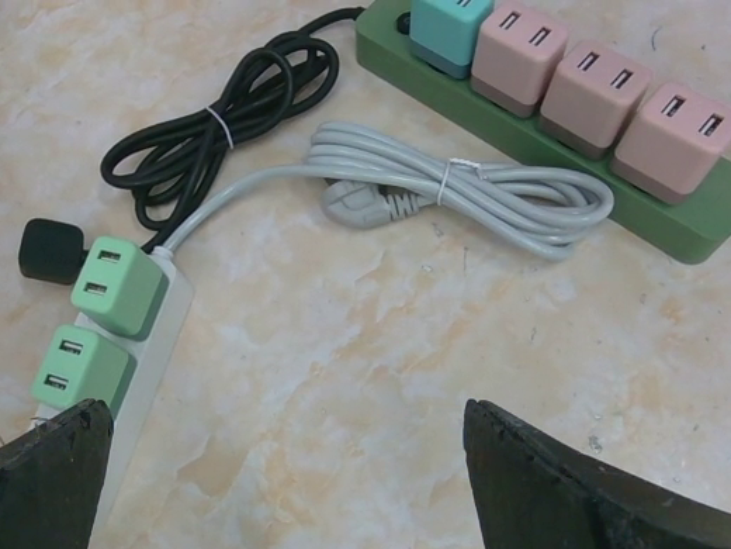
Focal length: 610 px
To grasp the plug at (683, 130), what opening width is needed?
4.1 cm

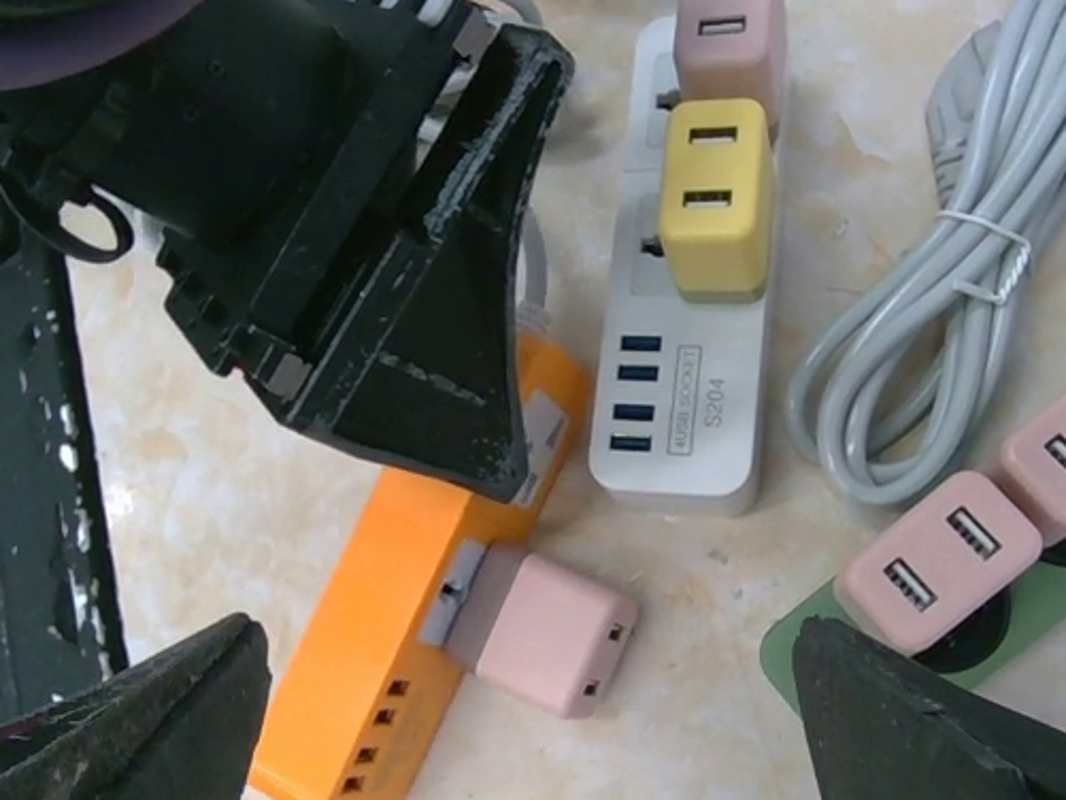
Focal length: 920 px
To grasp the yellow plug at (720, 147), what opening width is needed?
2.8 cm

